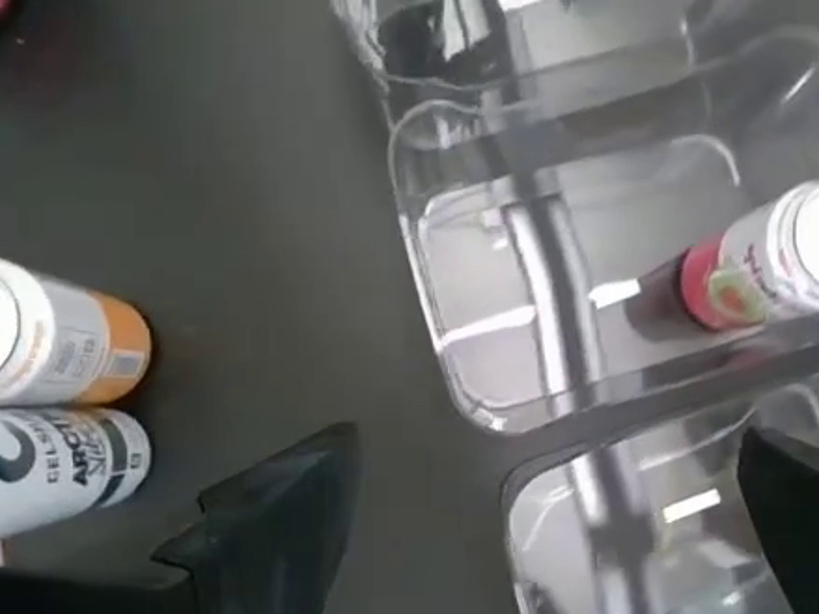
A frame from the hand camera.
For alignment with the can seen at column 13, row 338, would you move the gripper left or right?
Left.
Distance from the jaw tips to the can seen at column 13, row 338 along the approach axis? (in centimetres)
14.7 cm.
